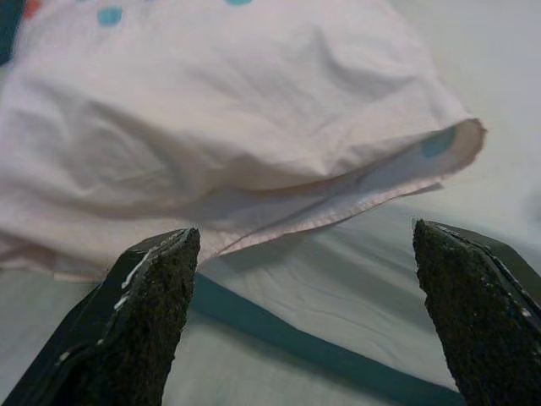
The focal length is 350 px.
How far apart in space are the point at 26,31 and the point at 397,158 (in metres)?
0.300

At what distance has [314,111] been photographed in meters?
0.246

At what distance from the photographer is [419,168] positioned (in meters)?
0.276

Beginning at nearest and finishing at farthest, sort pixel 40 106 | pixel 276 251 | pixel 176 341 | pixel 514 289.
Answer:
pixel 514 289 → pixel 176 341 → pixel 40 106 → pixel 276 251

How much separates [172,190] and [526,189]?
0.300 metres

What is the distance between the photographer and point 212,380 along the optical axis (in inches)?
23.20

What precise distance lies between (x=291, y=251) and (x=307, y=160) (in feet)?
0.452

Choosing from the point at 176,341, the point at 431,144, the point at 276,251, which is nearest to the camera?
the point at 176,341

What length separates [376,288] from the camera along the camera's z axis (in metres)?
0.342

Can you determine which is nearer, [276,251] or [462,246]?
[462,246]

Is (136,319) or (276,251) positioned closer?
(136,319)

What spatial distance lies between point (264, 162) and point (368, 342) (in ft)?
0.887

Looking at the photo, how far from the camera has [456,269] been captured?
0.268 ft

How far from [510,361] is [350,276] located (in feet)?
0.952

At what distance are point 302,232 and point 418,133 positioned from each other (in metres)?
0.142

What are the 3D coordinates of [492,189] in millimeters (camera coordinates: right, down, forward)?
(192, -11, 296)

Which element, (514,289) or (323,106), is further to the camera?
(323,106)

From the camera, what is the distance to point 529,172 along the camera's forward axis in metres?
0.307

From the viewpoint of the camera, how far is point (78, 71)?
0.217 metres

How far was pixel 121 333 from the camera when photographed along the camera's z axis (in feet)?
0.199

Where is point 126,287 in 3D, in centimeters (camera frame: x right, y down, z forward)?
(-2.9, 1.7, 6.7)

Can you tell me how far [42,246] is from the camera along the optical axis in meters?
0.244

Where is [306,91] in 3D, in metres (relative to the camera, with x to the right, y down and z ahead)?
(0.024, -0.078, 0.243)
